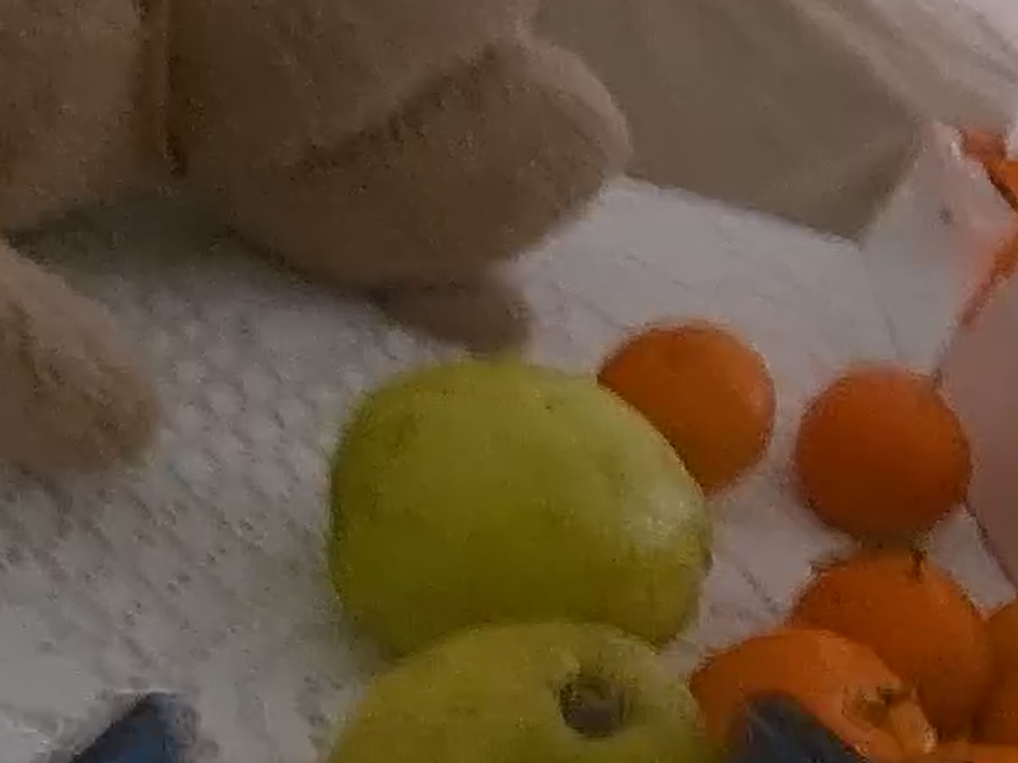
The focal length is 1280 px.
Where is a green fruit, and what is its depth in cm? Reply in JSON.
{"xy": [491, 487], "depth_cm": 19.8}
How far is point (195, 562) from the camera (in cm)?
22.5
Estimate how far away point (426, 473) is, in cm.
19.9
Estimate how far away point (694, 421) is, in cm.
28.0
